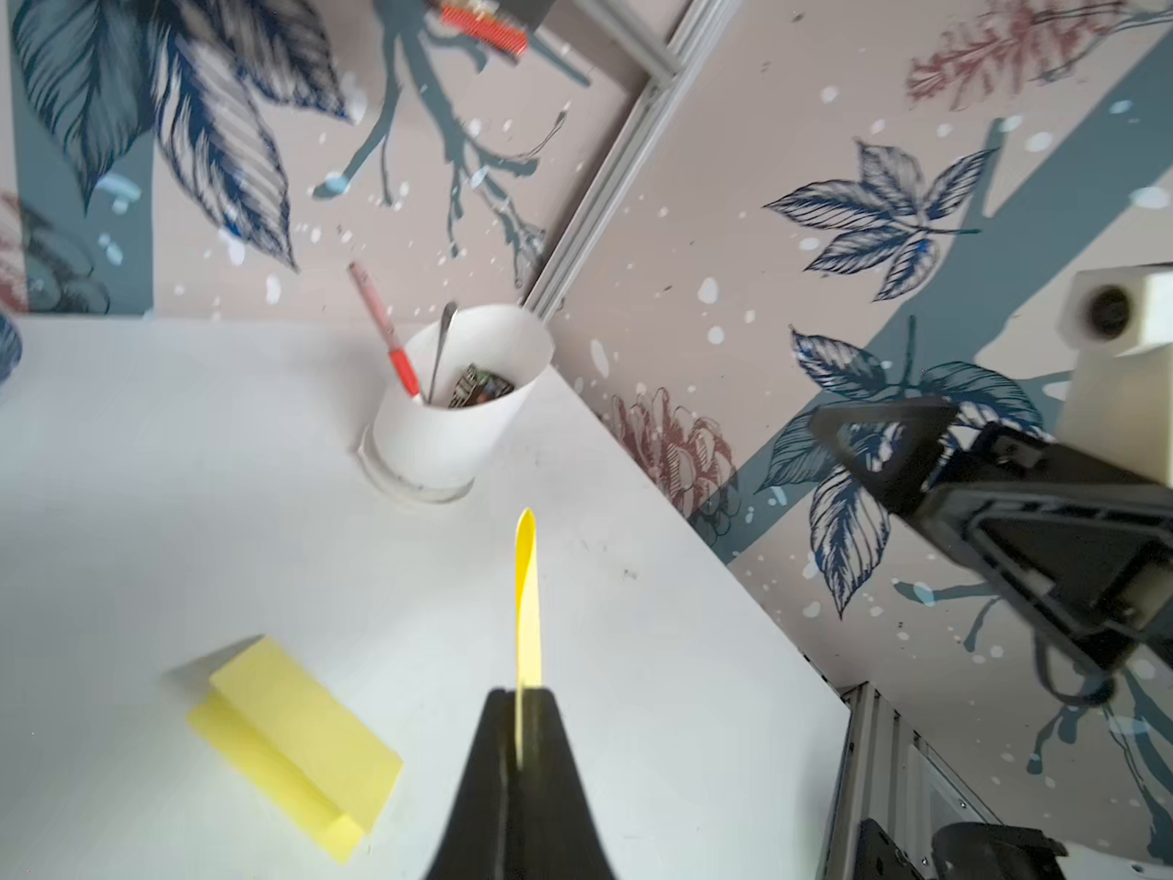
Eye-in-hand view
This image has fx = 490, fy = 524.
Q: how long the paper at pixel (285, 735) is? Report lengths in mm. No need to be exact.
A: 119 millimetres.
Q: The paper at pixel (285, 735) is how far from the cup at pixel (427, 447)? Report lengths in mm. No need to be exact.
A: 210 millimetres.
